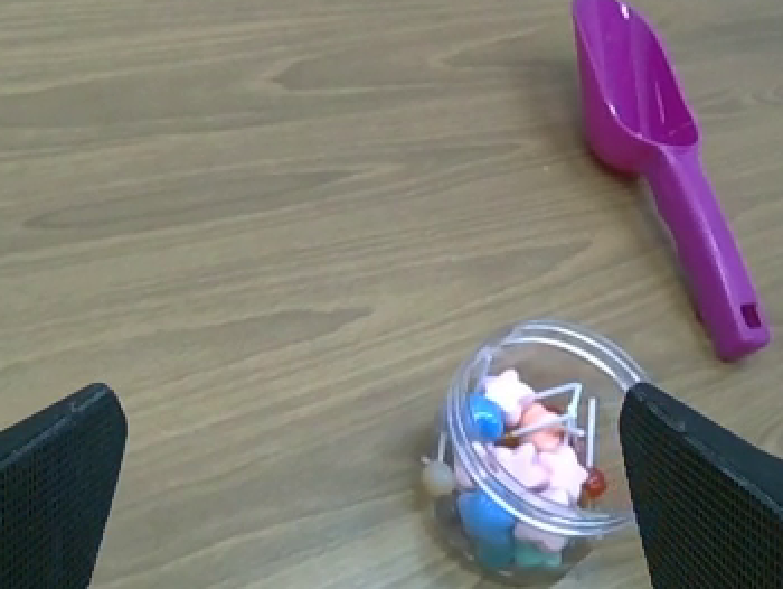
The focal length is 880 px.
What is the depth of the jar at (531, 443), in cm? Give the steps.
Actual span ~ 10.1 cm
Endpoints: (521, 580), (541, 321)
Apparent span = sqrt((541 - 521)**2 + (580 - 321)**2) = 260 px
Depth = focal length * actual span / apparent span = 880 * 10.1 / 260 = 34.2 cm
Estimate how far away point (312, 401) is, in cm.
36.1
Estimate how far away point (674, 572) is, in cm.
12.3
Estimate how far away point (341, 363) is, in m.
0.376
